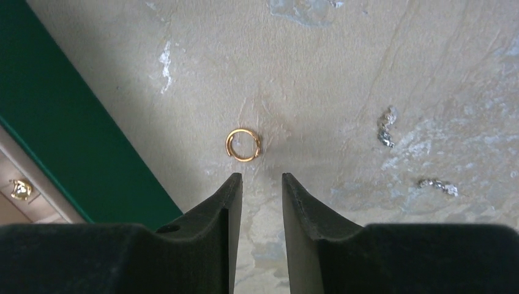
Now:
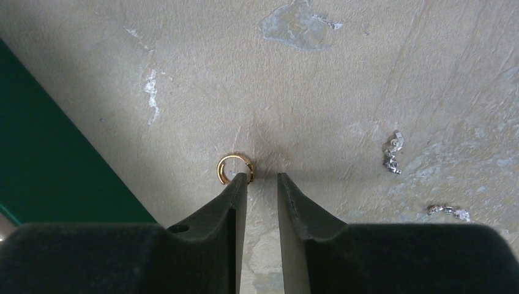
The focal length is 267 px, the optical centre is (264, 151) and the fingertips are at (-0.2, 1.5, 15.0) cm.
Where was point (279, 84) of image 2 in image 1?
[283, 57]
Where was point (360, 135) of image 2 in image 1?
[356, 108]
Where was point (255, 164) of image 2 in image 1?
[258, 134]
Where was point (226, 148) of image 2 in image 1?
[231, 118]
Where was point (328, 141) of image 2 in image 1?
[327, 114]
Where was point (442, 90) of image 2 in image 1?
[434, 68]
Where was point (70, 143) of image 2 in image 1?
[88, 107]
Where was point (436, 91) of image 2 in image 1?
[428, 69]
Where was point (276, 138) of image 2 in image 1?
[279, 110]
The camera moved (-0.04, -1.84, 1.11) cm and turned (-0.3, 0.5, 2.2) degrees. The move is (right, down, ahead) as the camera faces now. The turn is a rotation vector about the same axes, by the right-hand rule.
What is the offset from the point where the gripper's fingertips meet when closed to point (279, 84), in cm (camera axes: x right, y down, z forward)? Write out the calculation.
Match in image 1: (283, 57)
Lens distortion: small
With the camera's turn undone = (283, 57) rotated by (0.3, -0.5, -2.2) degrees = (277, 55)
Shift in y = 55 - 84 = -29 px
Pixels from centre = 55 - 151 = -96 px
Depth = (focal length * move down - pixels from centre * move ahead) / shift = (267 * (-1.84) - (-96) * 1.11) / (-29) = (-491.28 - (-106.56)) / (-29) = -384.72 / (-29) = 13.3 cm
Right of the camera = (x - centre x) * depth / focal length = (279 - 264) * 13.3 / 267 = 0.7 cm
Down from the camera = (y - centre y) * depth / focal length = (84 - 151) * 13.3 / 267 = -3.3 cm
From the fingertips = (right, down, depth) - fingertips = (0.7, -3.3, 13.3) - (-0.2, 1.5, 15.0) = (0.9, -4.8, -1.7) cm
Between the fingers? no
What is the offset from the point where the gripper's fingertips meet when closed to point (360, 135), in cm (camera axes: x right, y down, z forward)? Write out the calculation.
Match in image 1: (356, 108)
Lens distortion: small
With the camera's turn undone = (356, 108) rotated by (0.3, -0.5, -2.2) degrees = (352, 103)
Shift in y = 103 - 135 = -32 px
Pixels from centre = 103 - 151 = -48 px
Depth = (focal length * move down - pixels from centre * move ahead) / shift = (267 * (-1.84) - (-48) * 1.11) / (-32) = (-491.28 - (-53.28)) / (-32) = -438 / (-32) = 13.7 cm
Right of the camera = (x - centre x) * depth / focal length = (360 - 264) * 13.7 / 267 = 4.9 cm
Down from the camera = (y - centre y) * depth / focal length = (135 - 151) * 13.7 / 267 = -0.8 cm
From the fingertips = (right, down, depth) - fingertips = (4.9, -0.8, 13.7) - (-0.2, 1.5, 15.0) = (5.1, -2.3, -1.3) cm
Between the fingers? no
